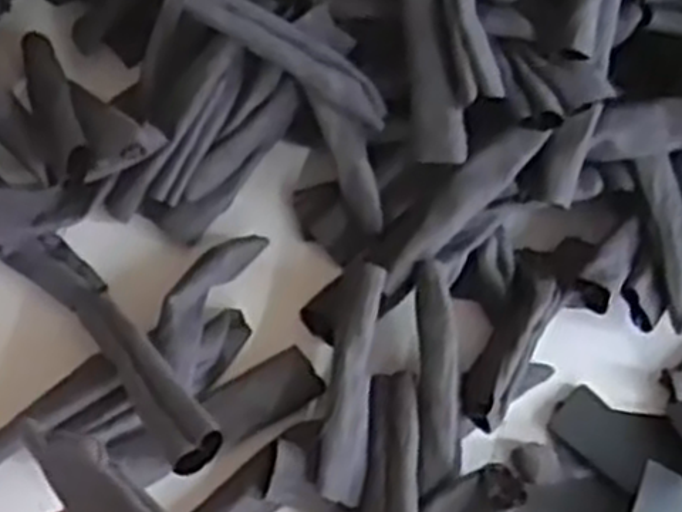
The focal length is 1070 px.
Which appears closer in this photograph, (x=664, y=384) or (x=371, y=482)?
(x=371, y=482)

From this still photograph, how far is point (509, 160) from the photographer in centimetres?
70.4

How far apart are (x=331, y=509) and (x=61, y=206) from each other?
26.0 cm

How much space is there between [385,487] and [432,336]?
0.10 meters

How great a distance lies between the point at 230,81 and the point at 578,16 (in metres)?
0.22

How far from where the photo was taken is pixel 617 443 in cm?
73.5

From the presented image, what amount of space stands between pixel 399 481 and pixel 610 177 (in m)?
0.26

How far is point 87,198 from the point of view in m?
0.70

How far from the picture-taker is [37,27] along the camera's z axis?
30.28 inches

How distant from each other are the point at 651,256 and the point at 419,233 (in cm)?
16.6

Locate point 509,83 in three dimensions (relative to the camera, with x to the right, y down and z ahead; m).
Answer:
(0.105, -0.109, 0.691)

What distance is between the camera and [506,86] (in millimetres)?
687

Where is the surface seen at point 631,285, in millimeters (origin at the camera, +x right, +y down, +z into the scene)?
(195, 20, 750)

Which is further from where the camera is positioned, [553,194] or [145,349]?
[553,194]

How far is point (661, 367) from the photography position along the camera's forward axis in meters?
0.76

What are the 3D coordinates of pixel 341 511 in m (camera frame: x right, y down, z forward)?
(0.000, 0.154, 0.651)

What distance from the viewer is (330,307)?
713 millimetres

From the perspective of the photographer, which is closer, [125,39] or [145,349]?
[145,349]

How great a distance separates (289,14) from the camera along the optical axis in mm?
682

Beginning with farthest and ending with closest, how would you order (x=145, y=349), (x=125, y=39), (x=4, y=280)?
(x=125, y=39) > (x=4, y=280) > (x=145, y=349)

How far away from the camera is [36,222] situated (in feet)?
2.25

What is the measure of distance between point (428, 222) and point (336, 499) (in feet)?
0.62

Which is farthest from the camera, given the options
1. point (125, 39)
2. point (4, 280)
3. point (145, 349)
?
point (125, 39)
